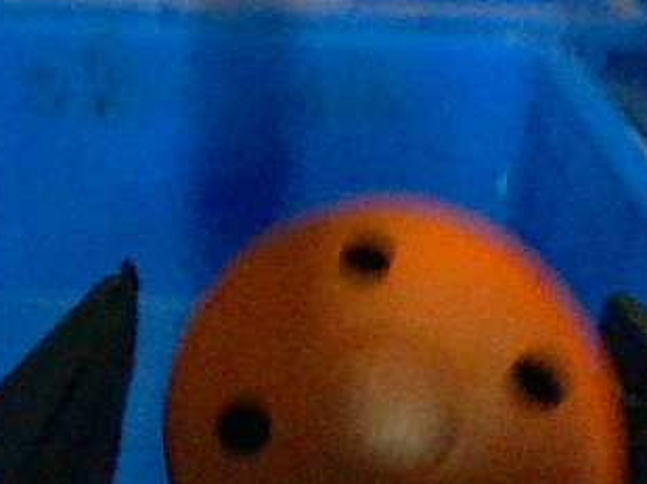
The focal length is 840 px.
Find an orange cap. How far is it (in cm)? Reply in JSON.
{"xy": [396, 407], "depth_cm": 7.2}
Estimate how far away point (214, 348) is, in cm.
7.9
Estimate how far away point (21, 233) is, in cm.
42.6
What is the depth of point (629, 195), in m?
0.277
